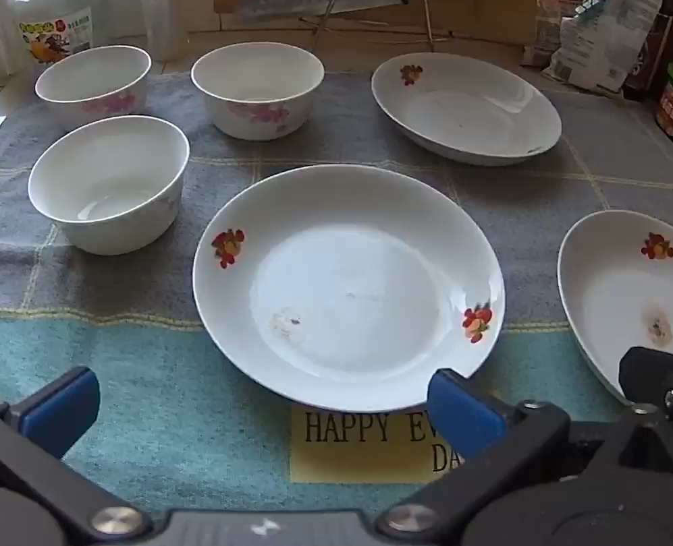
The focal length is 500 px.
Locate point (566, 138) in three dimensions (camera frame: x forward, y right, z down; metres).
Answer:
(0.455, 0.234, -0.130)

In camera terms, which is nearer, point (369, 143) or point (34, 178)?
point (34, 178)

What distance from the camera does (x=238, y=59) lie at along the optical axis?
0.41m

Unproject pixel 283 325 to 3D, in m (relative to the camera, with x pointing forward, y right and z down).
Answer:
(0.286, -0.030, 0.030)

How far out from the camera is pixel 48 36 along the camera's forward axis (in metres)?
0.42

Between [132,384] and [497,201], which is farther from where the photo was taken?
[497,201]

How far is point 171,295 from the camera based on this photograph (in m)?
0.29

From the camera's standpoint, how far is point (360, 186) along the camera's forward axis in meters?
0.34

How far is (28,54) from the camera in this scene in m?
0.48

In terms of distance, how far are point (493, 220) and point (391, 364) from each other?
0.16m

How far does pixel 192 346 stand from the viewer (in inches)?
10.82

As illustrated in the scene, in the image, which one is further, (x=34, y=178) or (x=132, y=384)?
(x=34, y=178)

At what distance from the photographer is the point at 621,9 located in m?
0.46

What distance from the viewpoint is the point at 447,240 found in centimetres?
31.9

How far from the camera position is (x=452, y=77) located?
479mm

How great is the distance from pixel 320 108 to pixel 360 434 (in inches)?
11.90

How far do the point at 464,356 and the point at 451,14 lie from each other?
0.38 metres

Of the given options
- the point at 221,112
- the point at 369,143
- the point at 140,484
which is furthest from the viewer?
the point at 369,143

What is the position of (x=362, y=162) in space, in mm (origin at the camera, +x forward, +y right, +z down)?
(397, 21, -88)

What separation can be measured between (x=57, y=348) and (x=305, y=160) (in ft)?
0.77

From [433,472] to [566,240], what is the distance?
6.92 inches

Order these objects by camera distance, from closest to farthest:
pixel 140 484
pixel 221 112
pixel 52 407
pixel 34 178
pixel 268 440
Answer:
pixel 52 407 → pixel 140 484 → pixel 268 440 → pixel 34 178 → pixel 221 112

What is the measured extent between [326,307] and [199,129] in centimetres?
20.6
